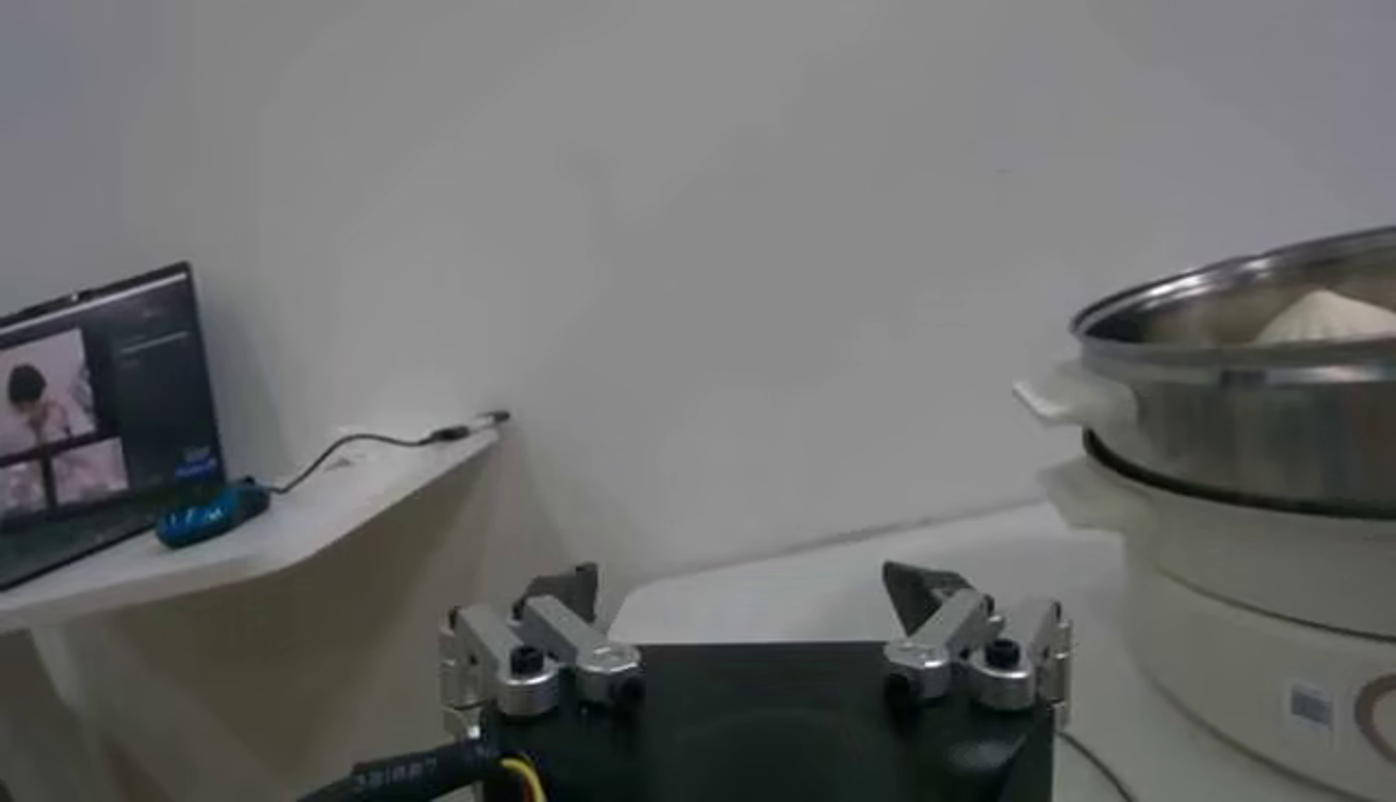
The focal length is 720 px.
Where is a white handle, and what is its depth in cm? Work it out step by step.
Pixel: (1074, 397)
Opposite edges: (1012, 388), (1134, 400)
Size in pixels = √((1134 − 1012)² + (400 − 388)²) = 123 px
Real size ≈ 6.7 cm
Distance from the camera = focal length × real size ÷ size in pixels = 720 × 6.7 ÷ 123 = 39.2 cm
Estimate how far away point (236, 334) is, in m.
0.793
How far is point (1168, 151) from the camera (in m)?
0.632
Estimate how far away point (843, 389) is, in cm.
71.7
